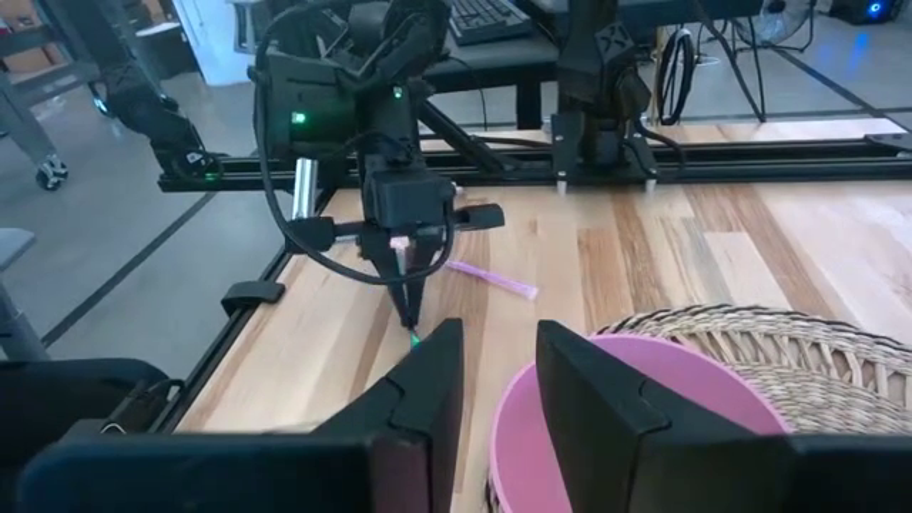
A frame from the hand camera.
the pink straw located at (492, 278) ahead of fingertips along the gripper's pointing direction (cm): 33.3
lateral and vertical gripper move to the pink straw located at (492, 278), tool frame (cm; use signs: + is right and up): [2.4, -12.8]
